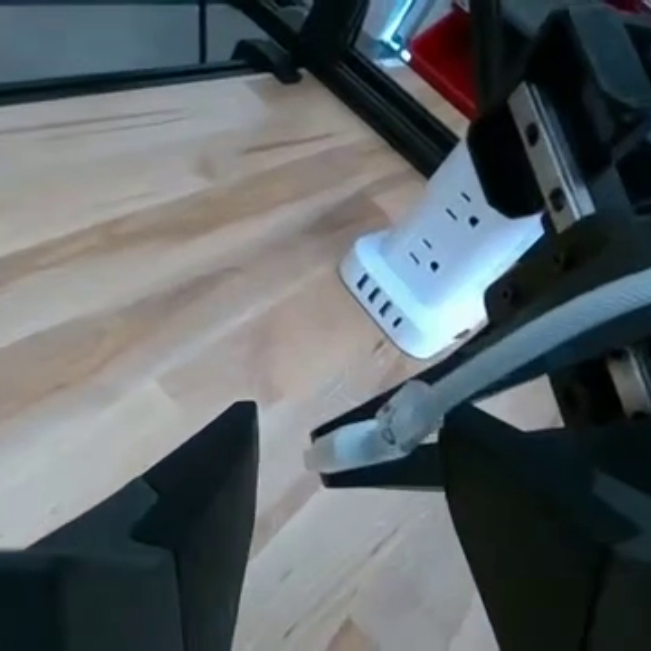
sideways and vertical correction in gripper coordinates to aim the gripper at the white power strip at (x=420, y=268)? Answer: Right by 60 millimeters and down by 34 millimeters.
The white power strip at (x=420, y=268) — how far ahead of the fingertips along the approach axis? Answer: Approximately 243 millimeters.
